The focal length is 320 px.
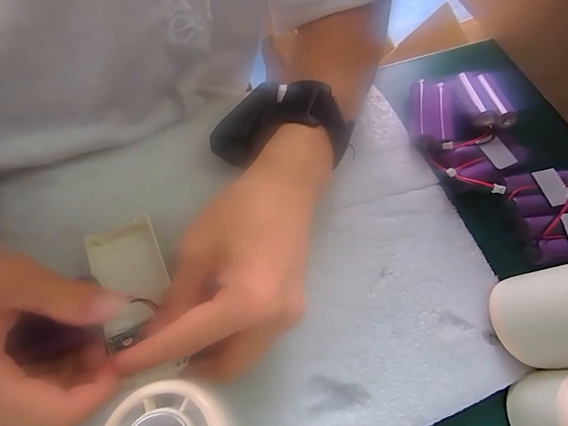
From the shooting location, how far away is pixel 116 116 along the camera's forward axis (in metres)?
0.23

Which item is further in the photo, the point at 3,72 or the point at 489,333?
the point at 489,333

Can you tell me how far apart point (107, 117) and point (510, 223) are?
0.31 m

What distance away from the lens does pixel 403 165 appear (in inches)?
10.38

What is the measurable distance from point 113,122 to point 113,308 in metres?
0.14

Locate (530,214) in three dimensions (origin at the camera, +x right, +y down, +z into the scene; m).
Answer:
(0.188, 0.001, 0.243)

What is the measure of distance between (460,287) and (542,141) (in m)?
0.21

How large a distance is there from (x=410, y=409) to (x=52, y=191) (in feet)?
0.91

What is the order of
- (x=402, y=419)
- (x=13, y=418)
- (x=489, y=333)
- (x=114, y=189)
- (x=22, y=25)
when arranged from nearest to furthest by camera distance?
1. (x=13, y=418)
2. (x=22, y=25)
3. (x=402, y=419)
4. (x=489, y=333)
5. (x=114, y=189)

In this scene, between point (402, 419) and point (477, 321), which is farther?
point (477, 321)

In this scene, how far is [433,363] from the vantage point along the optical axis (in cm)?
20.1

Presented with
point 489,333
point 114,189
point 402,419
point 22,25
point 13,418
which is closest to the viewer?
point 13,418

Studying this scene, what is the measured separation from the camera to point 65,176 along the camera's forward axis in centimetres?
23.5

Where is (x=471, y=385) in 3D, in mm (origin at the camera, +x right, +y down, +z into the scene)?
(115, 106, 196)

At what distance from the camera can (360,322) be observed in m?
0.21

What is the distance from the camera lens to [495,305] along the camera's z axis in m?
0.21

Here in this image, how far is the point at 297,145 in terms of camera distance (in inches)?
7.63

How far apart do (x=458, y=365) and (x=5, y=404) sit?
0.761 feet

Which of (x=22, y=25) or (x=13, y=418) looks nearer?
(x=13, y=418)

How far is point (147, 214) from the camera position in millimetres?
226

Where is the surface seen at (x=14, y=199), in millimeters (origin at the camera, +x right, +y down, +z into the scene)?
(-186, -9, 223)

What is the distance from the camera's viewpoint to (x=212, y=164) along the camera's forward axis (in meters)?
0.26

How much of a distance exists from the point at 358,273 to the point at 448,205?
0.309ft
